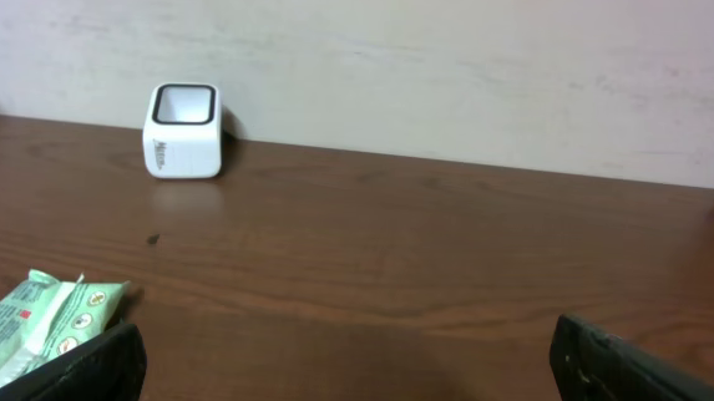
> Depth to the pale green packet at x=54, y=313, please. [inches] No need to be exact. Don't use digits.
eleven inches
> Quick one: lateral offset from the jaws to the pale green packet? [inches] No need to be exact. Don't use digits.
left eight inches
